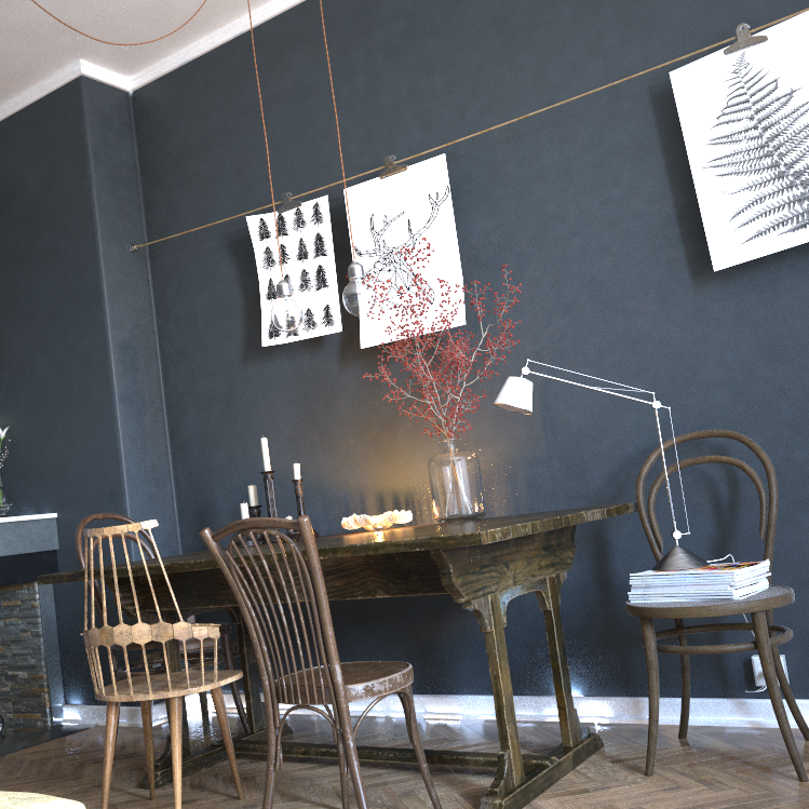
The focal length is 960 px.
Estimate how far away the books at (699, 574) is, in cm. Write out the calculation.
Endpoints: (629, 581), (769, 572)
True size: about 39.7 cm
Size in pixels = sqrt((769 - 629)^2 + (581 - 572)^2) = 140 px
Distance = focal length * true size / size in pixels = 960 * 39.7 / 140 = 272.2 cm
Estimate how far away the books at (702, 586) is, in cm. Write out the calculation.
Endpoints: (632, 588), (767, 582)
True size: about 38.3 cm
Size in pixels = sqrt((767 - 632)^2 + (588 - 582)^2) = 135 px
Distance = focal length * true size / size in pixels = 960 * 38.3 / 135 = 272.4 cm
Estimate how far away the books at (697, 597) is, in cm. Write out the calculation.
Endpoints: (628, 595), (765, 591)
True size: about 38.8 cm
Size in pixels = sqrt((765 - 628)^2 + (595 - 591)^2) = 137 px
Distance = focal length * true size / size in pixels = 960 * 38.8 / 137 = 271.9 cm
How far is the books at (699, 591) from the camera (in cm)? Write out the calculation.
Endpoints: (628, 595), (768, 586)
True size: about 39.8 cm
Size in pixels = sqrt((768 - 628)^2 + (595 - 586)^2) = 140 px
Distance = focal length * true size / size in pixels = 960 * 39.8 / 140 = 272.9 cm
